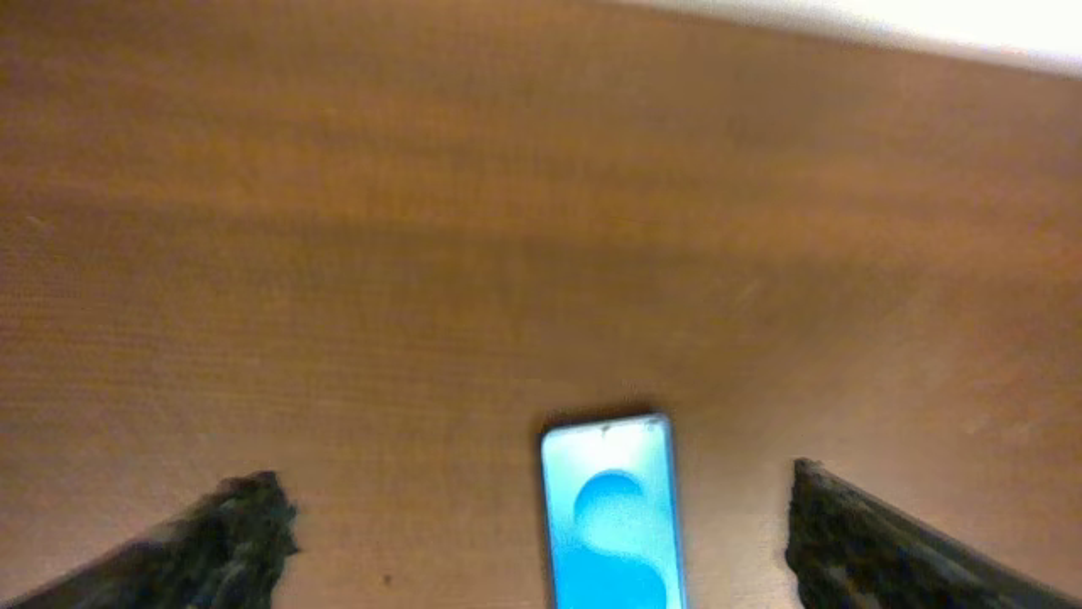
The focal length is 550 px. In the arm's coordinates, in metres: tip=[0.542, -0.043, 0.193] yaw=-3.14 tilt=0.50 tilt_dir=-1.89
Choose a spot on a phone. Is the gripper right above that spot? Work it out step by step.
Phone: at (606, 457)
Spot straight below the gripper: (474, 372)
Error right in the picture ≈ 0.073 m
Error up in the picture ≈ -0.047 m
Picture right, in the arm's axes = (cos(yaw), sin(yaw)) = (cos(-3.14), sin(-3.14)) = (-1.000, -0.002)
Picture up, in the arm's axes = (-sin(yaw), cos(yaw)) = (0.002, -1.000)
Move = error right × picture right + error up × picture up = 0.073 × (-1.000, -0.002) + (-0.047) × (0.002, -1.000) = (-0.073, 0.047) m
Target = tip + move = (0.542, -0.043) + (-0.073, 0.047) = (0.469, 0.004) m
Distance to move = √((-0.073)² + 0.047²) = 0.087 m
Lined up (within 0.02 m)? 0.087 ≥ 0.02, so no
